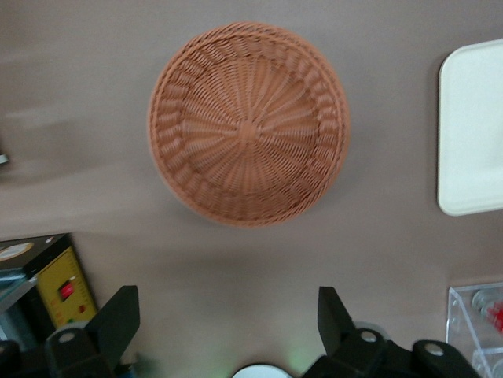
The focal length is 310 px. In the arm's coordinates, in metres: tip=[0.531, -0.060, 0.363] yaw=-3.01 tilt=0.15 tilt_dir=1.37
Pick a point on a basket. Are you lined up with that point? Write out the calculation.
Basket: at (248, 113)
Going straight down, the gripper lands at: (255, 159)
Error right in the image ≈ -0.008 m
Error up in the image ≈ 0.074 m
Image right, in the arm's axes = (cos(yaw), sin(yaw)) = (cos(-3.01), sin(-3.01)) = (-0.991, -0.131)
Image up, in the arm's axes = (-sin(yaw), cos(yaw)) = (0.131, -0.991)
Move = error right × image right + error up × image up = -0.008 × (-0.991, -0.131) + 0.074 × (0.131, -0.991) = (0.018, -0.072) m
New position = tip + move = (0.531, -0.060) + (0.018, -0.072) = (0.549, -0.132) m
Distance to move = √(0.018² + (-0.072)²) = 0.074 m
Lined up (within 0.02 m)? 0.074 ≥ 0.02, so no
